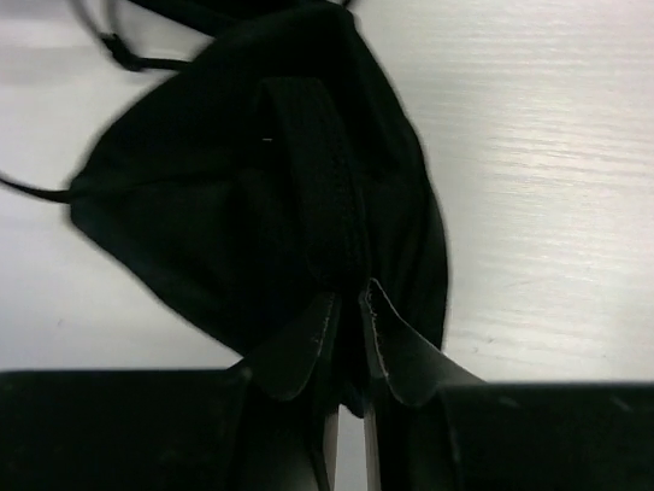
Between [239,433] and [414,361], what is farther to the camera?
[414,361]

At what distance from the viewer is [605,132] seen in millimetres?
164

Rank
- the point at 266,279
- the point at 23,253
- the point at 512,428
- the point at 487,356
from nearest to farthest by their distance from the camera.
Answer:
1. the point at 512,428
2. the point at 266,279
3. the point at 487,356
4. the point at 23,253

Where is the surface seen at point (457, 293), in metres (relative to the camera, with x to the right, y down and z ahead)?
(0.053, 0.019, 0.188)

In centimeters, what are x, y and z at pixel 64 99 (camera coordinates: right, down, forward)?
(-11.7, -6.5, 21.1)

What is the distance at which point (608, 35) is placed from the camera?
0.519 feet

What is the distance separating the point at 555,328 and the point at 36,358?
9.66 inches

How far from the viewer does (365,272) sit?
0.436 ft

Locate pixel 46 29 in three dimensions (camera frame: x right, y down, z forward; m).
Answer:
(-0.123, -0.094, 0.207)

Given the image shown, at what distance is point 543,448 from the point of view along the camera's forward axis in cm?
3.0

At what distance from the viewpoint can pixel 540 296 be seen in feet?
0.594

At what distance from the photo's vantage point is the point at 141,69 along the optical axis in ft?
0.654

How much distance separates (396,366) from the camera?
0.081m

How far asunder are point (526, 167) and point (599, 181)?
27 millimetres

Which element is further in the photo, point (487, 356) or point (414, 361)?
point (487, 356)

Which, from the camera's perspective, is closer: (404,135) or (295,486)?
(295,486)

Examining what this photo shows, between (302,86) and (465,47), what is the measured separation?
6.4cm

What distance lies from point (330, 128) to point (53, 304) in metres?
0.171

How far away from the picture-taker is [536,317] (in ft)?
0.600

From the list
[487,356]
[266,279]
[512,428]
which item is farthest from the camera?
[487,356]

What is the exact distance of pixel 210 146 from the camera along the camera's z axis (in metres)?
0.172

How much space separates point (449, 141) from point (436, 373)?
0.121 meters

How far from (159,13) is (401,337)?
171mm
